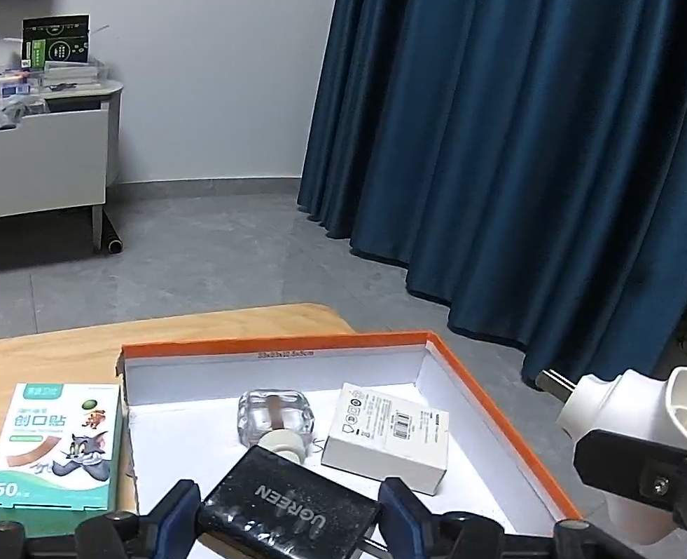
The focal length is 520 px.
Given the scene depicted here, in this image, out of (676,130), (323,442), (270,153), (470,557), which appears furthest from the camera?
(270,153)

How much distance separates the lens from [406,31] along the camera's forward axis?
4.307 ft

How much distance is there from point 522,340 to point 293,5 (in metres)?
1.24

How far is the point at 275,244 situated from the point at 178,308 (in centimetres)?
47.4

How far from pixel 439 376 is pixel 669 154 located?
0.80m

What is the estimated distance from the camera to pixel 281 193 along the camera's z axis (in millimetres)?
1909

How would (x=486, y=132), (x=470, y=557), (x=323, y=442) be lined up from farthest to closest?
(x=486, y=132) → (x=323, y=442) → (x=470, y=557)

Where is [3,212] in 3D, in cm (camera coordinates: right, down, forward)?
(-76.2, -18.6, 100.8)

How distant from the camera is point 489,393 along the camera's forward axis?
110.0 cm

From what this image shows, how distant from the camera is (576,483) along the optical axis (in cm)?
89.4

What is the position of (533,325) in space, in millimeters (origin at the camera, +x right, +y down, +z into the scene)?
(464, 97, 1214)

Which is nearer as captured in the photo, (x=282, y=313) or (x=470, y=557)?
(x=470, y=557)

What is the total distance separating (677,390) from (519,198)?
1039 millimetres

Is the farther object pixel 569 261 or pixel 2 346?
pixel 569 261

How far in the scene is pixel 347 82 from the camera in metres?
1.56

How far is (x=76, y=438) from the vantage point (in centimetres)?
24.8

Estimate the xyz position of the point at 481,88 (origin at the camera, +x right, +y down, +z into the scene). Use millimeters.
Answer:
(336, -468, 1182)

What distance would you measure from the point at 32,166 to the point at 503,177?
1.05 metres

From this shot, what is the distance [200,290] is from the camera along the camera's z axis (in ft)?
4.05

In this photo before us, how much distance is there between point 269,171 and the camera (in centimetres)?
185.3

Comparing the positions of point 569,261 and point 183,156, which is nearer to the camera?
point 569,261

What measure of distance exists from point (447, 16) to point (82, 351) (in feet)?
4.14

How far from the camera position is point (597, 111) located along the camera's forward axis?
38.86 inches
